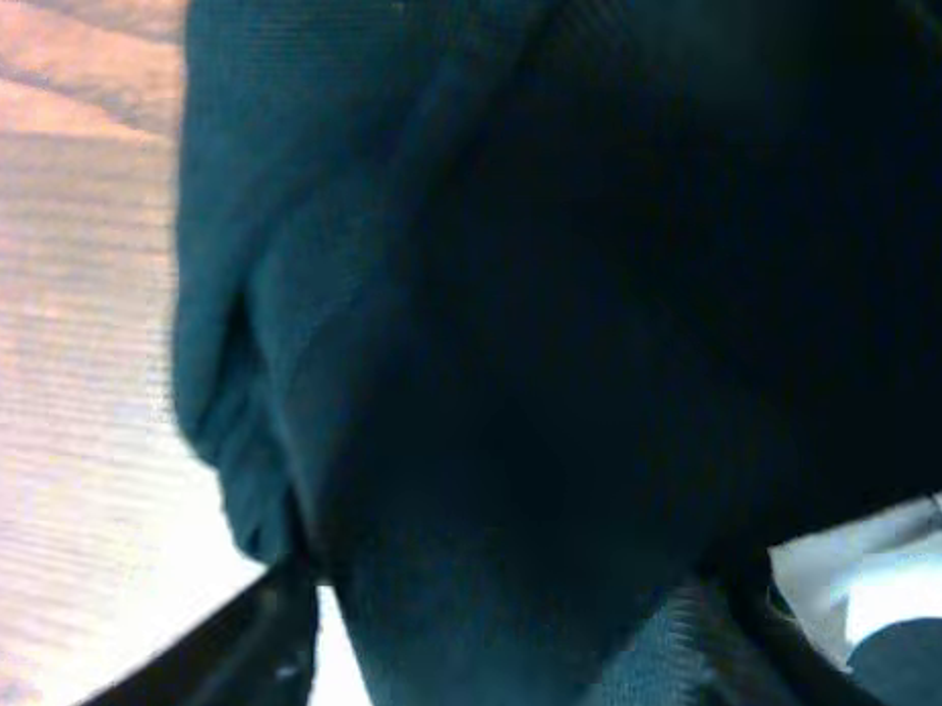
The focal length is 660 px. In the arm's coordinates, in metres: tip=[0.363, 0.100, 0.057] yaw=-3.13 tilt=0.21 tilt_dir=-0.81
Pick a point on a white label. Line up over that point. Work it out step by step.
White label: pixel (892, 580)
Going straight down, the gripper lands at: (538, 440)
Gap right in the image ~ 0.074 m
Gap up in the image ~ -0.018 m
Image right, in the arm's axes = (cos(yaw), sin(yaw)) = (cos(-3.13), sin(-3.13)) = (-1.000, -0.012)
Image up, in the arm's axes = (-sin(yaw), cos(yaw)) = (0.012, -1.000)
Move = gap right * image right + gap up * image up = 0.074 * (-1.000, -0.012) + (-0.018) * (0.012, -1.000) = (-0.074, 0.017) m
Goal = tip + move = (0.363, 0.100) + (-0.074, 0.017) = (0.289, 0.117) m
Length of the move = sqrt((-0.074)**2 + 0.017**2) = 0.076 m
Lined up already (within 0.02 m)? 0.076 >= 0.02, so no
